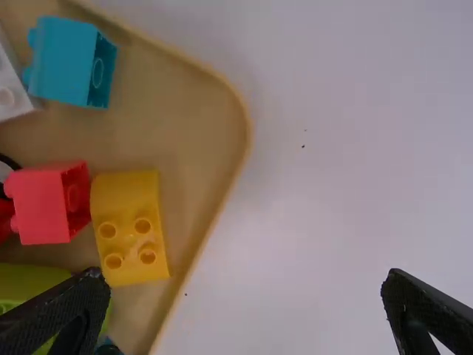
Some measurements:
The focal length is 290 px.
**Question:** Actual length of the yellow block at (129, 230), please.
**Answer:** 5.8 centimetres

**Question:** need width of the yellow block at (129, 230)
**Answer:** 3.0 centimetres

